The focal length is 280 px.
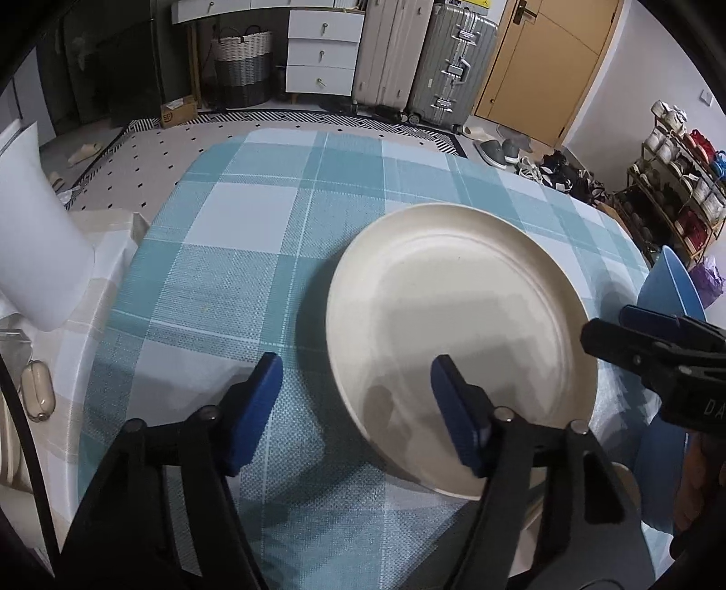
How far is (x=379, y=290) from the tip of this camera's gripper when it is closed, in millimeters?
59

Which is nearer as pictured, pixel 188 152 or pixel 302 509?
pixel 302 509

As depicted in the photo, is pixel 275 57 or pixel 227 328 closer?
pixel 227 328

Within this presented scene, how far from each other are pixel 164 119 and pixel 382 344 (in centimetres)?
195.8

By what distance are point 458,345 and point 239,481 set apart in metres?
0.158

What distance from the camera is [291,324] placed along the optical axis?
0.173 m

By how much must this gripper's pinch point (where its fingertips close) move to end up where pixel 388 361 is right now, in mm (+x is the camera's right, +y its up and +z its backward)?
(19, -11, -25)

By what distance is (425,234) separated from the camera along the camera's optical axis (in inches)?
8.28

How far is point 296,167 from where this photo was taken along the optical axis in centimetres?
26.4

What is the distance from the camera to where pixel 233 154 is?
26.9 centimetres

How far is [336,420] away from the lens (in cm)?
14.4

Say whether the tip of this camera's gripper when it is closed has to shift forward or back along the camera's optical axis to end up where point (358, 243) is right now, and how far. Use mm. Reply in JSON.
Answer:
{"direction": "forward", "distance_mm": 38}

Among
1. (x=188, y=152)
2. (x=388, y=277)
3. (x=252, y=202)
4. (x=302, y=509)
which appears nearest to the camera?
(x=302, y=509)

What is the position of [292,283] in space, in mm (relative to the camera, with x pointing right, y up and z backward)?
(-44, -1, -191)

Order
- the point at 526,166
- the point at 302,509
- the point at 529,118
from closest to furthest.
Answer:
1. the point at 302,509
2. the point at 526,166
3. the point at 529,118

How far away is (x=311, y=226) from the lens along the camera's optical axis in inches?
8.74

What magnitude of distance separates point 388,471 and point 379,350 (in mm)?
73

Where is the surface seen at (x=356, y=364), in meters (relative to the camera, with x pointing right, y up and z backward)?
(0.000, -0.045, -0.145)

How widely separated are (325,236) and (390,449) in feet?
0.529

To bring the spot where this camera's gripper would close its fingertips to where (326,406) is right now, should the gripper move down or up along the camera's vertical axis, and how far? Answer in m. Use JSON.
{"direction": "down", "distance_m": 0.037}

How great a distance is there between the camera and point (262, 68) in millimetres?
1289

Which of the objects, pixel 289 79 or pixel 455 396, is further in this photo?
pixel 289 79

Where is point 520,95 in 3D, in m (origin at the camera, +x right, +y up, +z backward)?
(1.454, 1.645, -1.712)

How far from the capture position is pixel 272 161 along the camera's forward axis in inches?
10.48

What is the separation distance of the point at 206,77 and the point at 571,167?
280.9cm

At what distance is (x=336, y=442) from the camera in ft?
0.448

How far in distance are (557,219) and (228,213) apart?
383 mm
